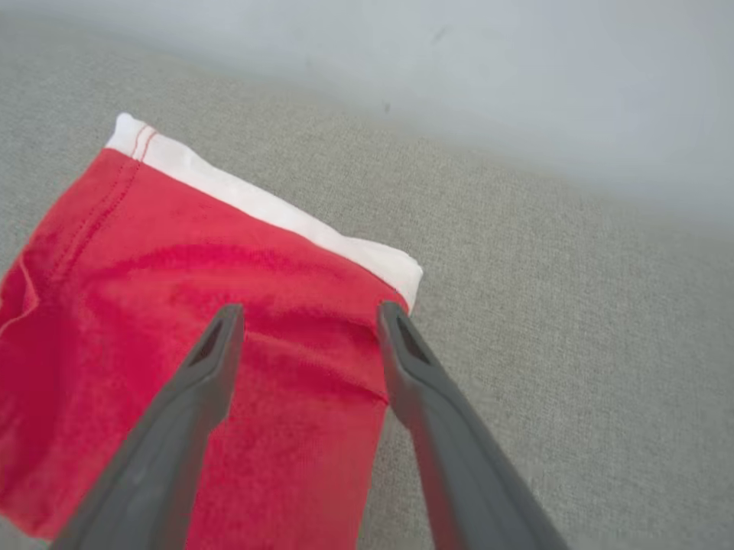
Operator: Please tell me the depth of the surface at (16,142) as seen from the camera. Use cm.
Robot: Roughly 21 cm
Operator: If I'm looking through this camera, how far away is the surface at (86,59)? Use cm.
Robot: Roughly 26 cm
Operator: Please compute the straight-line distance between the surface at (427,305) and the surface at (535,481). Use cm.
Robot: Roughly 9 cm
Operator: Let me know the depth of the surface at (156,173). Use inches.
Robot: Roughly 6 in
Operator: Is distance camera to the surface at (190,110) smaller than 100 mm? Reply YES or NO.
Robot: NO
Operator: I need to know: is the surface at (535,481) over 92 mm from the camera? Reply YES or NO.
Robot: YES
